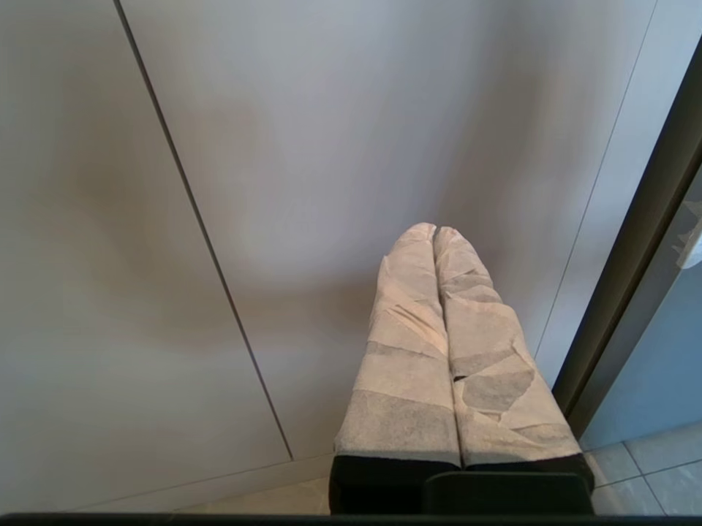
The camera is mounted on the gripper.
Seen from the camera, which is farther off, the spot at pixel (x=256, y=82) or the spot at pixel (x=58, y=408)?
Farther: the spot at pixel (x=58, y=408)
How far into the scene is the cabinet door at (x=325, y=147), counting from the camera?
I'd say 17.5 inches.
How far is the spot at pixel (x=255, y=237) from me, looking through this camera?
Depth: 19.8 inches.
